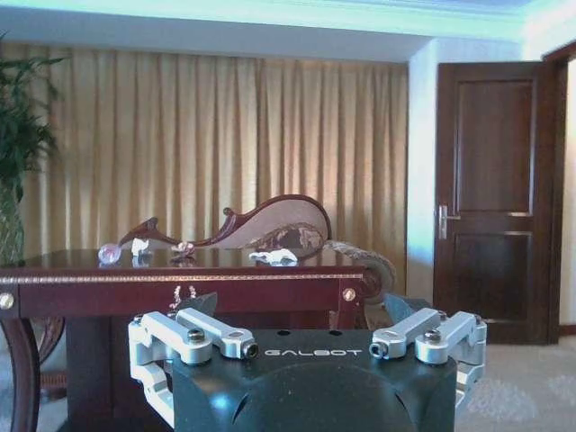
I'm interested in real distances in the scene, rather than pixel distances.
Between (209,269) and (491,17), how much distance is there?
283.2cm

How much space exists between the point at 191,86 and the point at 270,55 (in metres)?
0.77

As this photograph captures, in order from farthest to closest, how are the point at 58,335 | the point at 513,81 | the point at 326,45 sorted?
the point at 326,45 → the point at 513,81 → the point at 58,335

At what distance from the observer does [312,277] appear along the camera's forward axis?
1169 mm

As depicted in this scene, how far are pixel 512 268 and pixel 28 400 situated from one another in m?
2.76

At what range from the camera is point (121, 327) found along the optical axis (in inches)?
59.00

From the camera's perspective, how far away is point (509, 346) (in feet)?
7.95

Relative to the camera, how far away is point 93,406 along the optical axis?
150.3 cm

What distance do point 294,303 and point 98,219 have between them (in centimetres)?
259.7

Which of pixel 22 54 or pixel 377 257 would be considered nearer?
pixel 377 257

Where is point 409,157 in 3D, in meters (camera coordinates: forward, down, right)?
(3.004, -0.521, 1.073)

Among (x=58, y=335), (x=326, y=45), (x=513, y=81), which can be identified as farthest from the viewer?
(x=326, y=45)

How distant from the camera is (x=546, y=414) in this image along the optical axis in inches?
65.52

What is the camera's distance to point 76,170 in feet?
10.10

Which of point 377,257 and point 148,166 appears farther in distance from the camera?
point 148,166

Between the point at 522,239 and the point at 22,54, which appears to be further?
the point at 22,54

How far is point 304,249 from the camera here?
1534 millimetres

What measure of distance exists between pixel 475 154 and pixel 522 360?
1.39 metres

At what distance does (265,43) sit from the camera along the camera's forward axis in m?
2.87

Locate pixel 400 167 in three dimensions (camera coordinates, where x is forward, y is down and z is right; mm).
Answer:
(3476, -496, 1142)

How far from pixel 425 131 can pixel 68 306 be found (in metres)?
2.57

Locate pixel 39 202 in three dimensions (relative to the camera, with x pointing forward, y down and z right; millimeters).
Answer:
(3046, -131, -2140)

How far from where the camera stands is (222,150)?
323.2 cm
